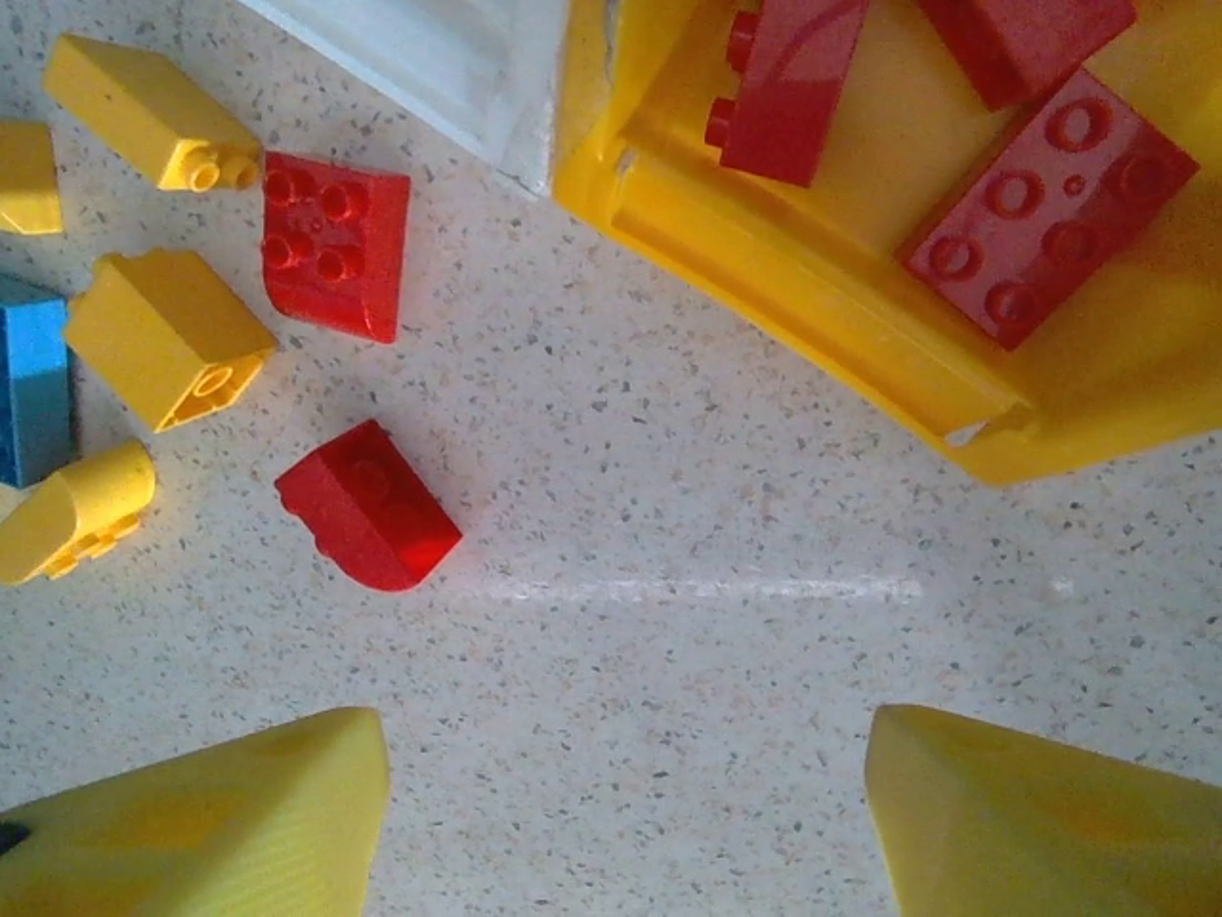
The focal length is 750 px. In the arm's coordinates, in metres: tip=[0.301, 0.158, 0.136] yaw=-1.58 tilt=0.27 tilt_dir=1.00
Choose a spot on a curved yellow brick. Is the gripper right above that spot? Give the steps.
Curved yellow brick: pixel (86, 507)
Going straight down, the gripper lands at: (725, 451)
Offset right in the image ≈ -0.201 m
Offset up in the image ≈ -0.022 m
Image right, in the arm's axes = (cos(yaw), sin(yaw)) = (cos(-1.58), sin(-1.58)) = (-0.009, -1.000)
Image up, in the arm's axes = (-sin(yaw), cos(yaw)) = (1.000, -0.009)
Move = offset right · image right + offset up · image up = -0.201 · (-0.009, -1.000) + (-0.022) · (1.000, -0.009) = (-0.020, 0.201) m
Goal = tip + move = (0.301, 0.158) + (-0.020, 0.201) = (0.281, 0.359) m
Distance to move = √((-0.020)² + 0.201²) = 0.202 m
Lined up (within 0.02 m)? 0.202 ≥ 0.02, so no
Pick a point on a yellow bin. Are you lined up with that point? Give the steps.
Yellow bin: pixel (1117, 377)
Going straight down, the gripper lands at: (725, 451)
Offset right in the image ≈ 0.073 m
Offset up in the image ≈ 0.036 m
Image right, in the arm's axes = (cos(yaw), sin(yaw)) = (cos(-1.58), sin(-1.58)) = (-0.009, -1.000)
Image up, in the arm's axes = (-sin(yaw), cos(yaw)) = (1.000, -0.009)
Move = offset right · image right + offset up · image up = 0.073 · (-0.009, -1.000) + 0.036 · (1.000, -0.009) = (0.035, -0.073) m
Goal = tip + move = (0.301, 0.158) + (0.035, -0.073) = (0.336, 0.085) m
Distance to move = √(0.035² + (-0.073)²) = 0.081 m
Lined up (within 0.02 m)? 0.081 ≥ 0.02, so no
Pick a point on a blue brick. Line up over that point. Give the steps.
Blue brick: pixel (35, 405)
Going straight down, the gripper lands at: (725, 451)
Offset right in the image ≈ -0.221 m
Offset up in the image ≈ 0.009 m
Image right, in the arm's axes = (cos(yaw), sin(yaw)) = (cos(-1.58), sin(-1.58)) = (-0.009, -1.000)
Image up, in the arm's axes = (-sin(yaw), cos(yaw)) = (1.000, -0.009)
Move = offset right · image right + offset up · image up = -0.221 · (-0.009, -1.000) + 0.009 · (1.000, -0.009) = (0.011, 0.221) m
Goal = tip + move = (0.301, 0.158) + (0.011, 0.221) = (0.312, 0.379) m
Distance to move = √(0.011² + 0.221²) = 0.221 m
Lined up already (within 0.02 m)? 0.221 ≥ 0.02, so no
